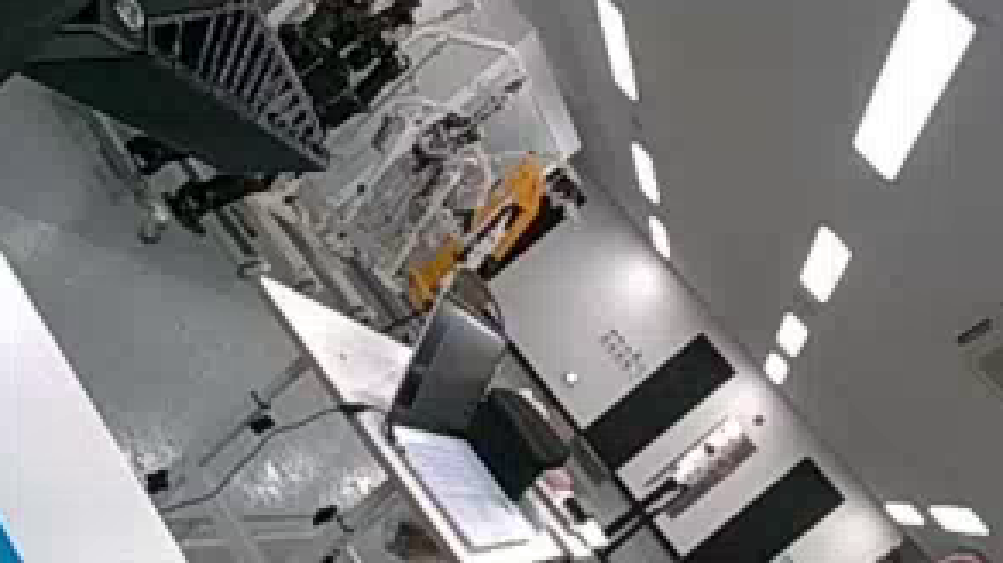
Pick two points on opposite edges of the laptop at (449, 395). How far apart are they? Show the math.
Real size ≈ 39.1 cm
Opposite edges: (436, 302), (472, 546)
Size in the image = √((472 - 436)² + (546 - 302)²) = 247 px
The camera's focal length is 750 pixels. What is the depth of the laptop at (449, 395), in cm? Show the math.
Depth = focal length · real size / size in the image = 750 · 39.1 / 247 = 118.7 cm
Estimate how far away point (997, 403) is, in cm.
440.9
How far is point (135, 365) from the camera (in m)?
2.159
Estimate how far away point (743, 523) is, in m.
9.002
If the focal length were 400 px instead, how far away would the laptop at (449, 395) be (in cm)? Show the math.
Depth = focal length · real size / size in the image = 400 · 39.1 / 247 = 63.3 cm
